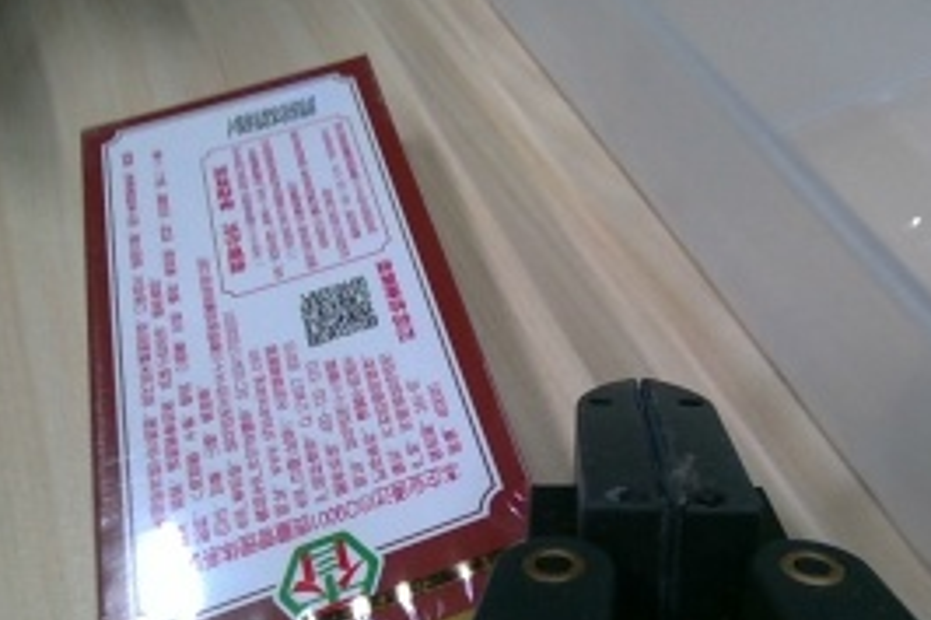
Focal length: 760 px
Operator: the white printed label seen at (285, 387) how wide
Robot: About 4.9 centimetres, judging by the image.
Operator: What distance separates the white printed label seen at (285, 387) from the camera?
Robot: About 11.5 centimetres from the camera.
